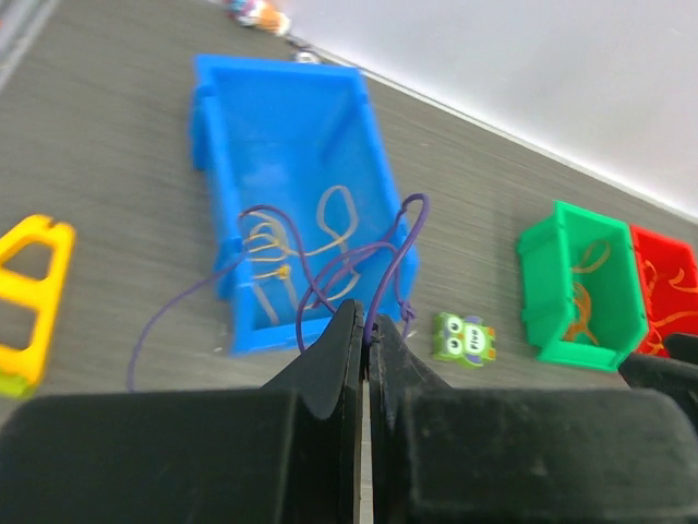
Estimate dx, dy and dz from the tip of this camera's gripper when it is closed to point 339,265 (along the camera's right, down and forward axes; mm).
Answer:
(-14, -15, 336)

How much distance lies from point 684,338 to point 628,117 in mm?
442

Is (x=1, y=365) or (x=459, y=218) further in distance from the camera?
(x=459, y=218)

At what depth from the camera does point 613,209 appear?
27.67 inches

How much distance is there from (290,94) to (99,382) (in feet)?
0.97

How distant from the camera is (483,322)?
0.54 m

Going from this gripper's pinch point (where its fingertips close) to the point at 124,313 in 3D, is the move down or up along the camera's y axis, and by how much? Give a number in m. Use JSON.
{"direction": "down", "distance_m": 0.025}

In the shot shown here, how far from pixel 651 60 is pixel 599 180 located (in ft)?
0.67

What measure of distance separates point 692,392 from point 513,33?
469 millimetres

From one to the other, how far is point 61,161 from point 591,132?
661mm

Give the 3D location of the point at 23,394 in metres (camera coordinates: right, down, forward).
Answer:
(-0.230, 0.094, 0.344)

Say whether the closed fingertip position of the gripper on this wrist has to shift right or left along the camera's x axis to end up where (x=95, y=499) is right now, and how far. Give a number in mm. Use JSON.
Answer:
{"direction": "left", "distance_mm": 22}

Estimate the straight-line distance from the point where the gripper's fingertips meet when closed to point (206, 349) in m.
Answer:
0.30

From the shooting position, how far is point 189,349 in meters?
0.41

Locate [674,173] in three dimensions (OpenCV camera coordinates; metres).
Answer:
(0.515, -0.141, 0.710)

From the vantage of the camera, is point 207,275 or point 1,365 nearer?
point 1,365

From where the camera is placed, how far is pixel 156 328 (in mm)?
410

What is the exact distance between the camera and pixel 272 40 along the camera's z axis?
57.5cm

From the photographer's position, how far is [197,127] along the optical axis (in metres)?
0.43

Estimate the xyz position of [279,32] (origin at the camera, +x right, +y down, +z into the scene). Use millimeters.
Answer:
(-83, -279, 576)

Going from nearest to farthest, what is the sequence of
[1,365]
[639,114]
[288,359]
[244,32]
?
[1,365] → [288,359] → [244,32] → [639,114]

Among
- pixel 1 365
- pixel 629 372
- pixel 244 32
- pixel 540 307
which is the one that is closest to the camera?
pixel 629 372

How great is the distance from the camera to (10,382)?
337 mm

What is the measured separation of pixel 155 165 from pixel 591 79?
1.747 ft

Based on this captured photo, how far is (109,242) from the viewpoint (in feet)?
1.38

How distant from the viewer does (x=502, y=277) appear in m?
0.57

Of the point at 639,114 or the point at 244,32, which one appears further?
the point at 639,114
